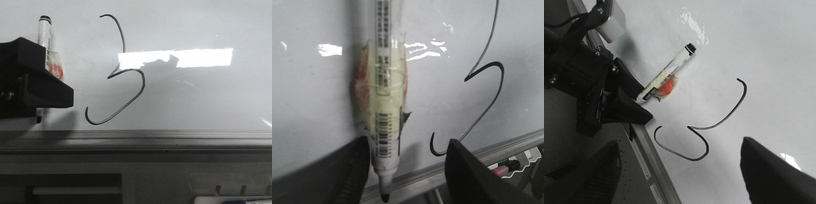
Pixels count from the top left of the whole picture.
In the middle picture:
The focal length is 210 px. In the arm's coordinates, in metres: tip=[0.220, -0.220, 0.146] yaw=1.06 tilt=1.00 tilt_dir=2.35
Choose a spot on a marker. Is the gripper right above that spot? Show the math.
Marker: pixel (386, 106)
Spot straight below the gripper: (407, 153)
Offset right in the picture ≈ -0.022 m
Offset up in the picture ≈ 0.011 m
Picture right, in the arm's axes = (cos(yaw), sin(yaw)) = (cos(1.06), sin(1.06)) = (0.489, 0.872)
Picture up, in the arm's axes = (-sin(yaw), cos(yaw)) = (-0.872, 0.489)
Move = offset right · picture right + offset up · picture up = -0.022 · (0.489, 0.872) + 0.011 · (-0.872, 0.489) = (-0.020, -0.014) m
Goal = tip + move = (0.220, -0.220) + (-0.020, -0.014) = (0.200, -0.234) m
Distance to move = √((-0.020)² + (-0.014)²) = 0.024 m
Lined up (within 0.02 m)? 0.024 ≥ 0.02, so no
